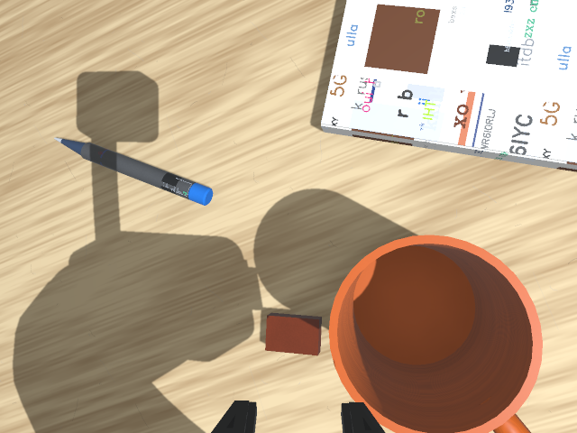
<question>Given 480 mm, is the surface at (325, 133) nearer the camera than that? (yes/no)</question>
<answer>yes</answer>
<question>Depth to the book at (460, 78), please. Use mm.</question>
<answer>232 mm</answer>
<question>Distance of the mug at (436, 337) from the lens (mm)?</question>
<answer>236 mm</answer>
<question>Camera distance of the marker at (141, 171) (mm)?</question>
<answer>271 mm</answer>
